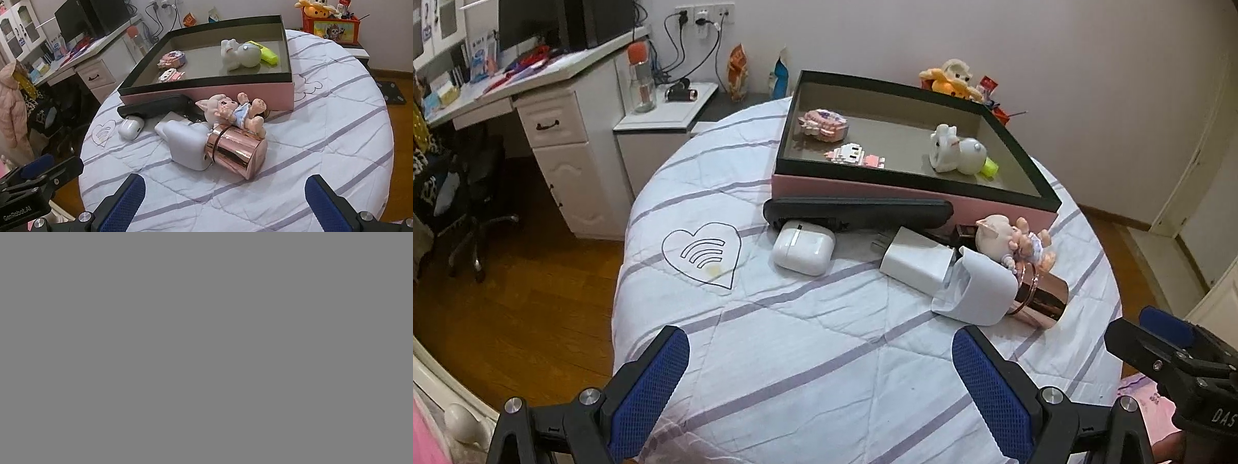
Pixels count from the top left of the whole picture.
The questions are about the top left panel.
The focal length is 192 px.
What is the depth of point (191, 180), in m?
0.213
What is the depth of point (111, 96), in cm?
40.3
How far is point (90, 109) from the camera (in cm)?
171.8
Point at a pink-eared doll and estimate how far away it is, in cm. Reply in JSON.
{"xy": [232, 111], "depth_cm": 20.7}
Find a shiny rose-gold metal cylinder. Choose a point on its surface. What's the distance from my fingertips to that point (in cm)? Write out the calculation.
Where the fingertips would meet: at (225, 175), depth ~ 12.9 cm
Shiny rose-gold metal cylinder: at (238, 154), depth ~ 18.3 cm
Ahead = object depth - fingertip depth = 18.3 - 12.9 = 5.4 cm
Right of the fingertips ~ 1.4 cm
Down from the fingertips ~ -0.5 cm
Straight-line distance = sqrt(ahead**2 + right**2 + down**2) = sqrt(5.4**2 + 1.4**2 + (-0.5)**2) = 5.6 cm
